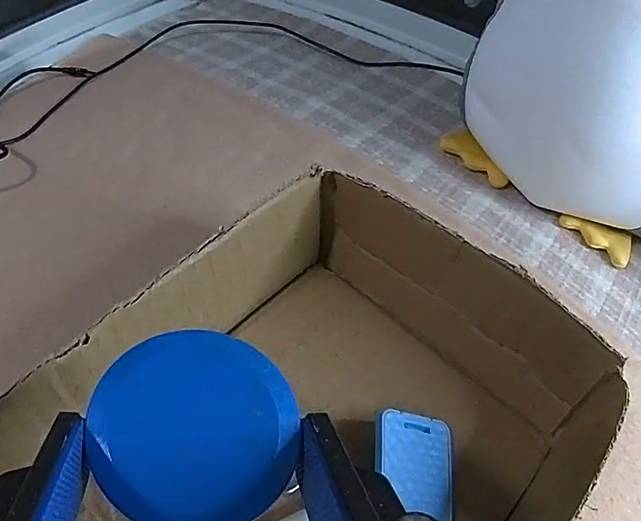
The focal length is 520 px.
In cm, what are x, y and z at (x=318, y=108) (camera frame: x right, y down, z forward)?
(0.2, -11.5, 39.0)

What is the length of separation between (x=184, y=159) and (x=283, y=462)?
0.27 meters

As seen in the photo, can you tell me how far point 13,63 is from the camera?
415 millimetres

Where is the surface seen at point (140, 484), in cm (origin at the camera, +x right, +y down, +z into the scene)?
(-3.7, 4.8, 10.0)

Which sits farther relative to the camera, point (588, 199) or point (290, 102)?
point (290, 102)

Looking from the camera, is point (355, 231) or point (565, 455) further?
point (355, 231)

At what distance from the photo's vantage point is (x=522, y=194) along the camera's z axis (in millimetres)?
330

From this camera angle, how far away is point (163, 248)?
0.28 metres

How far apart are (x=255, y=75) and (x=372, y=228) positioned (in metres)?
0.23

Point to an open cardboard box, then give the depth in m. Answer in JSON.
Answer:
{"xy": [479, 262], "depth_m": 0.214}

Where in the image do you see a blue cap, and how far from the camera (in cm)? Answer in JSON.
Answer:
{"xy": [194, 436], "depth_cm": 10.7}

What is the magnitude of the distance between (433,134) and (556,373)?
22.0cm

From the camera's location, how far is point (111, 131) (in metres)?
0.36

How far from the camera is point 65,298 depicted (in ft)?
0.85

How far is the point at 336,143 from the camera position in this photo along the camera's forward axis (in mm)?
354

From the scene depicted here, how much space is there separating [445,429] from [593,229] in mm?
184

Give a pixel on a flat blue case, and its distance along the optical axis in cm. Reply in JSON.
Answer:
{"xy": [416, 464], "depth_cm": 19.6}

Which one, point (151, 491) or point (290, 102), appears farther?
point (290, 102)

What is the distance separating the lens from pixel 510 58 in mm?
293

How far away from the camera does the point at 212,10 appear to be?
510 millimetres
